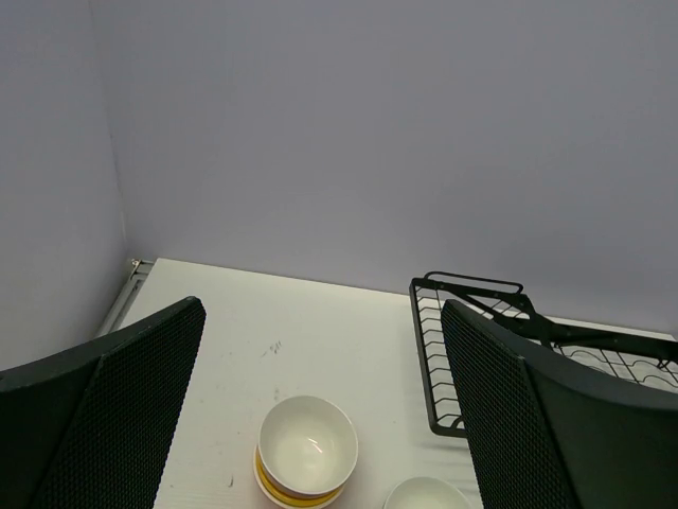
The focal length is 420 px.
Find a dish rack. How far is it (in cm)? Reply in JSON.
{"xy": [639, 360], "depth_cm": 78.6}
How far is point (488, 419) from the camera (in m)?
0.10
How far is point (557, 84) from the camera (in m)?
0.58
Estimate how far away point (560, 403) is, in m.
0.07
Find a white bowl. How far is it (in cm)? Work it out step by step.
Location: (307, 435)
Endpoints: (259, 446), (357, 446)
Size in the image = 357 - 259 = 98 px
Physical size ≈ 11.2 cm
Distance from the camera = focal length · physical size / size in the image = 420 · 11.2 / 98 = 48.0 cm
